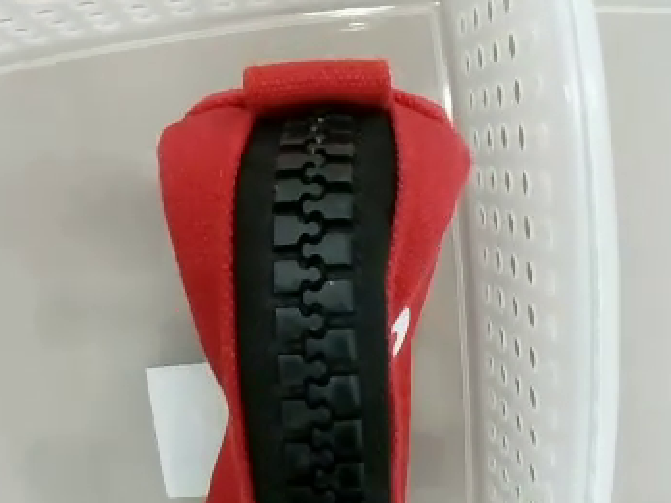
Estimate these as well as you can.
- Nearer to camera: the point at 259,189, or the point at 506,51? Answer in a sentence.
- Checking the point at 259,189 against the point at 506,51, the one with less depth is the point at 259,189.
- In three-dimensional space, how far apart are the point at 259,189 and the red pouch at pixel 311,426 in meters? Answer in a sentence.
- The 3D distance between the point at 259,189 and the red pouch at pixel 311,426 comes to 0.043 metres.
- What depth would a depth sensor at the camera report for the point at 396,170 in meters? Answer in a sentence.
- The distance between the camera and the point at 396,170 comes out to 0.129 metres.
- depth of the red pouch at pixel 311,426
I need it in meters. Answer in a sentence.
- The distance between the lens and the red pouch at pixel 311,426 is 0.119 metres.
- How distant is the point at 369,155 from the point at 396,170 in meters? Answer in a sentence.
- The actual distance between the point at 396,170 and the point at 369,155 is close to 0.006 metres.
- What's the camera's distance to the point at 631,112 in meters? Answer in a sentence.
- The camera is separated from the point at 631,112 by 0.227 metres.
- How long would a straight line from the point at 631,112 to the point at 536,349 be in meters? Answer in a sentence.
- Taking depth into account, the point at 631,112 and the point at 536,349 are 0.099 metres apart.
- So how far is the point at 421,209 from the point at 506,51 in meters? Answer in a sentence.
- The direct distance between the point at 421,209 and the point at 506,51 works out to 0.070 metres.
